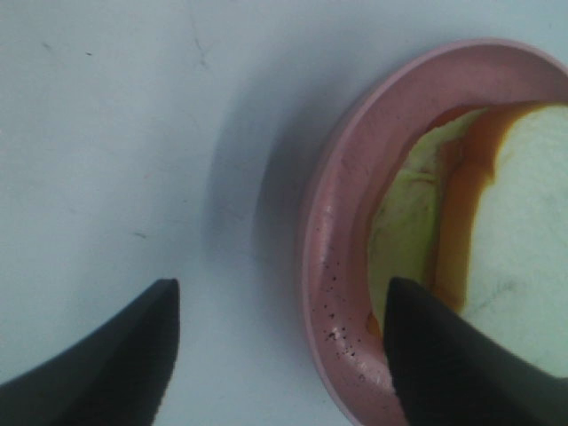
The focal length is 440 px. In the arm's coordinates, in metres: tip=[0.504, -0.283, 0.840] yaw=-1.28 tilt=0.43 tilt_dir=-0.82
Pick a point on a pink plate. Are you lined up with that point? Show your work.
Pink plate: pixel (484, 71)
Where the gripper would land: (207, 233)
Gap right in the image ≈ 0.136 m
Gap up in the image ≈ 0.074 m
Image right, in the arm's axes = (cos(yaw), sin(yaw)) = (cos(-1.28), sin(-1.28)) = (0.287, -0.958)
Image up, in the arm's axes = (-sin(yaw), cos(yaw)) = (0.958, 0.287)
Move = gap right * image right + gap up * image up = 0.136 * (0.287, -0.958) + 0.074 * (0.958, 0.287) = (0.110, -0.109) m
New position = tip + move = (0.504, -0.283) + (0.110, -0.109) = (0.614, -0.392) m
Distance to move = sqrt(0.110^2 + (-0.109)^2) = 0.155 m
Lined up (within 0.02 m)? 0.155 >= 0.02, so no
